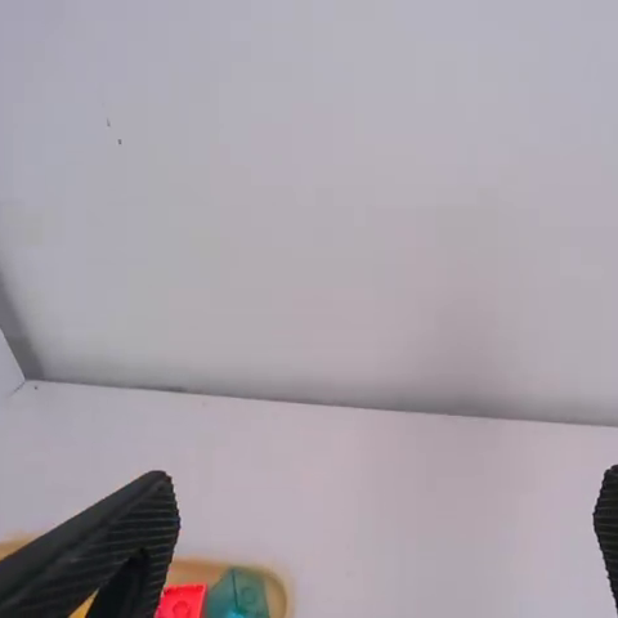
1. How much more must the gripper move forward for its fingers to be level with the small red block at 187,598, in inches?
6.4 in
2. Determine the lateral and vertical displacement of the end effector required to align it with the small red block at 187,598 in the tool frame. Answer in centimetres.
14.4 cm left, 27.0 cm down
